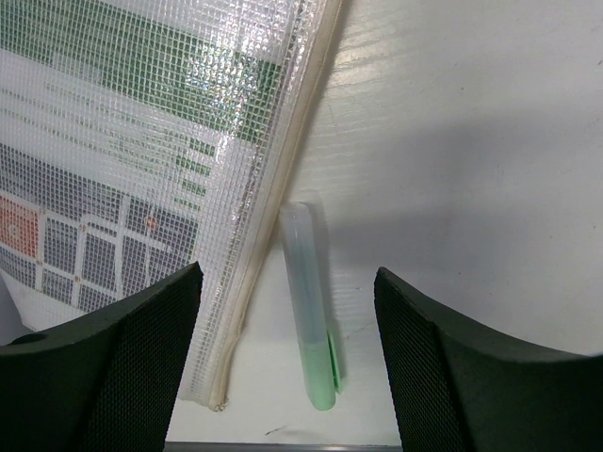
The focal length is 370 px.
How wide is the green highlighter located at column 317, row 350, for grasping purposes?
Approx. 1.6 centimetres.

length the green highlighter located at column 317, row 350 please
Approx. 11.6 centimetres.

